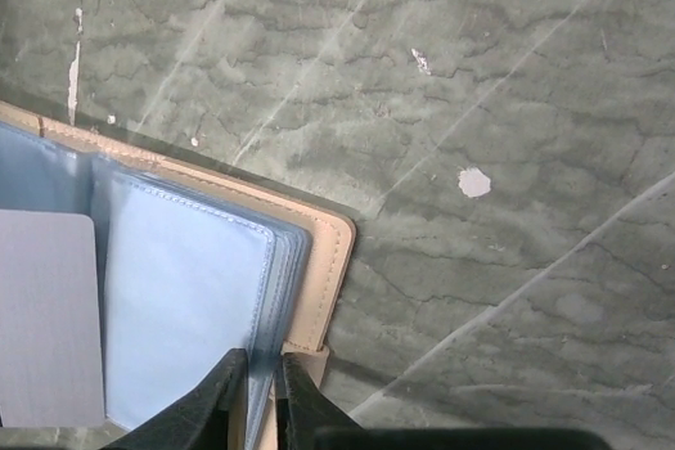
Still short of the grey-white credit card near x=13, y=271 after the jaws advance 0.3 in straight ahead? yes
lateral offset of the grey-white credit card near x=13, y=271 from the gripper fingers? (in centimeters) left 7.7 cm
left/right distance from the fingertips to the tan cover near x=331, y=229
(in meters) right 0.016 m
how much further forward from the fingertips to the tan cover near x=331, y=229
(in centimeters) 1.9 cm
